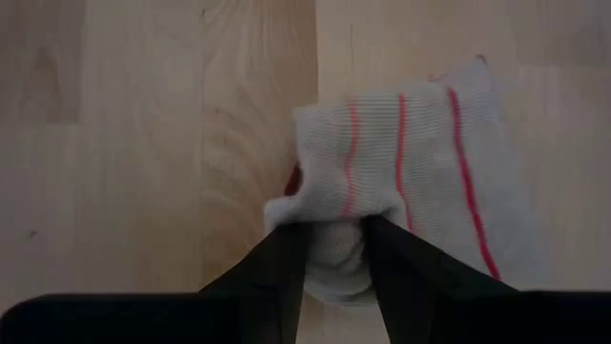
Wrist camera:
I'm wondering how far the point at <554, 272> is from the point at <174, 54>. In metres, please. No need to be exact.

approx 0.17 m

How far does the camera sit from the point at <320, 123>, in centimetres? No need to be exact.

10 cm or so.

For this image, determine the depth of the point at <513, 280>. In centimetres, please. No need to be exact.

Roughly 12 cm.

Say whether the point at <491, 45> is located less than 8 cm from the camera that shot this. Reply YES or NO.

NO

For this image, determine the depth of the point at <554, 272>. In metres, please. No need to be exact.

0.12 m or so.

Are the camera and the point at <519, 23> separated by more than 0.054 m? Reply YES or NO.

YES

